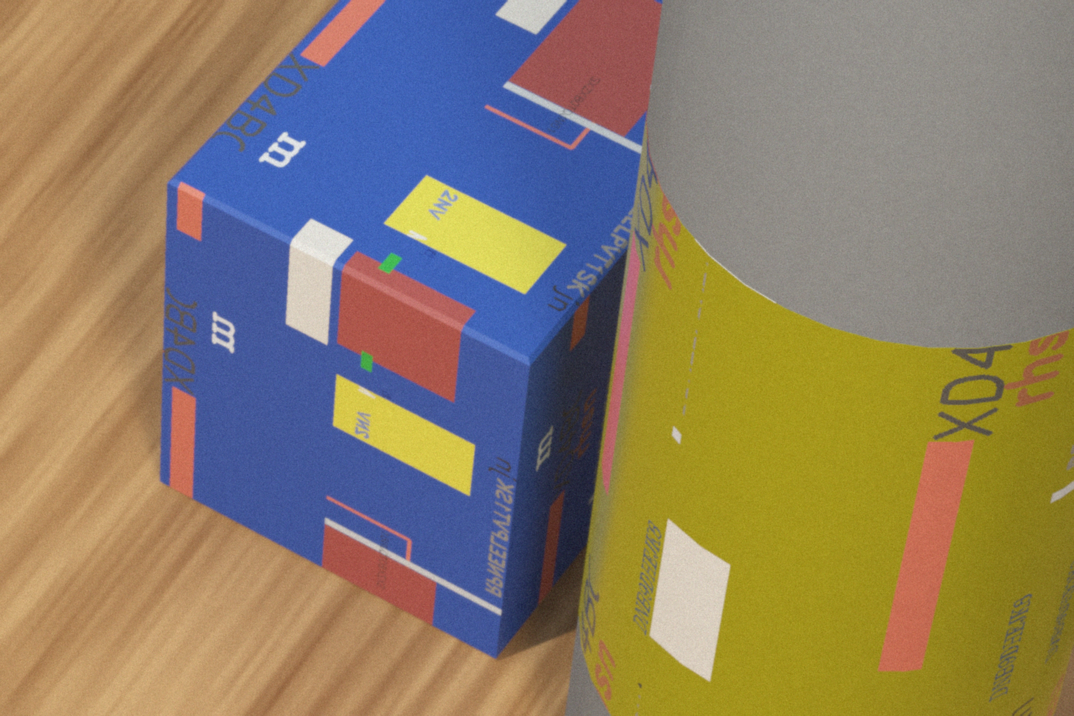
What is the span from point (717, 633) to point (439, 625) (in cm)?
10.3

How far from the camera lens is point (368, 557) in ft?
2.49

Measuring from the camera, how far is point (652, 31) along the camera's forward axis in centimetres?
75.1

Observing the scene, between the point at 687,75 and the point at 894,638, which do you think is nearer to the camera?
the point at 687,75

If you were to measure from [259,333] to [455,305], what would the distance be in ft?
0.14

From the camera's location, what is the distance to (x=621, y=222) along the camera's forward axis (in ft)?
2.37

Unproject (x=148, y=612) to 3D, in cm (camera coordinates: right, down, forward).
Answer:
(-6.4, 4.2, 76.0)

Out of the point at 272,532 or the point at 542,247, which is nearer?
the point at 542,247

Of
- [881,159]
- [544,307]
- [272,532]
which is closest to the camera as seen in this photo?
[881,159]

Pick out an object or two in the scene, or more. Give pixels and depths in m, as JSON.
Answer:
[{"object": "box", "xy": [413, 297], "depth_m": 0.709}]

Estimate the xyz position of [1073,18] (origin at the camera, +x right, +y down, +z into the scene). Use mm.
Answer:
(67, -43, 576)

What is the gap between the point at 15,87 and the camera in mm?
836

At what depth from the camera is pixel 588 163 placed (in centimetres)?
73.1

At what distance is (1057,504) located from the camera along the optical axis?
2.121 feet

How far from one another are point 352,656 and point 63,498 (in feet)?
0.19

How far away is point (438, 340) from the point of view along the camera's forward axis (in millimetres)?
711

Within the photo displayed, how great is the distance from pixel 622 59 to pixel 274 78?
0.06 meters

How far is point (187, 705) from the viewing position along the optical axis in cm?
74.8
